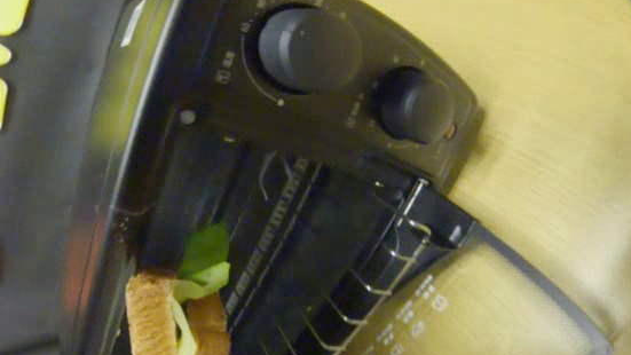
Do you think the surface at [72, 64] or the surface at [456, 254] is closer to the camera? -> the surface at [456, 254]
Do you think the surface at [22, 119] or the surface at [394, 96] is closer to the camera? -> the surface at [394, 96]
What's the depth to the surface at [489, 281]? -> 19.9cm
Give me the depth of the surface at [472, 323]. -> 19.5cm
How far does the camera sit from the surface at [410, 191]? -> 20.5cm
